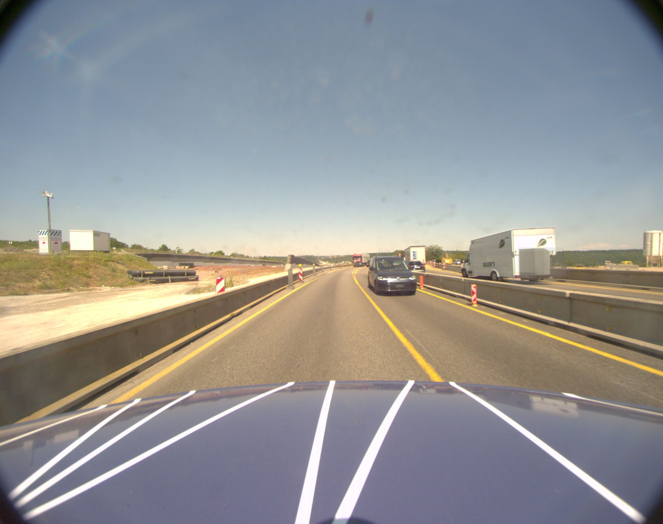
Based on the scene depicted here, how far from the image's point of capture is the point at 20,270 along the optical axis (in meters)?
16.9

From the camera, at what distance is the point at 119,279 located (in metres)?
24.2

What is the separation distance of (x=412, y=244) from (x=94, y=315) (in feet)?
126

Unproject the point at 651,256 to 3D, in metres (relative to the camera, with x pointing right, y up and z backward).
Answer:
(67.12, 1.77, -48.98)

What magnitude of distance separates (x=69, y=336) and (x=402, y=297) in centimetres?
1089

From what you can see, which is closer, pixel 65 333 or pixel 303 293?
pixel 65 333

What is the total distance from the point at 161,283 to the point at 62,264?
7870mm

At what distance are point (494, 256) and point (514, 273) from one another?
204cm

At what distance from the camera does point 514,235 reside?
497 inches

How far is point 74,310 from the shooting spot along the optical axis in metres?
9.89

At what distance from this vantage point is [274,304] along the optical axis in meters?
9.58

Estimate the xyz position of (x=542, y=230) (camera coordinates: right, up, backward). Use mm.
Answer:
(10659, 1720, -11819)

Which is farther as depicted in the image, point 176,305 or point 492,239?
point 492,239

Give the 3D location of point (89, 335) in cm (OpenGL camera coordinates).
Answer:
(-626, -182, -600)

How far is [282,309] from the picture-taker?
846 centimetres

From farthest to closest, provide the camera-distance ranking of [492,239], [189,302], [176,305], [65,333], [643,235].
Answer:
[643,235] → [492,239] → [189,302] → [176,305] → [65,333]

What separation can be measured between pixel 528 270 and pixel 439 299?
19.8 feet

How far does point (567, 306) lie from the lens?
4.70 metres

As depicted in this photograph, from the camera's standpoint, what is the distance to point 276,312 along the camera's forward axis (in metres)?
8.12

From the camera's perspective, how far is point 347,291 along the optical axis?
42.8ft

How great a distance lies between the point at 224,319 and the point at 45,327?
592 cm

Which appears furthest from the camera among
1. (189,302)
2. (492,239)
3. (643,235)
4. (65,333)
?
(643,235)

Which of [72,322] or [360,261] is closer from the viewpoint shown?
[72,322]
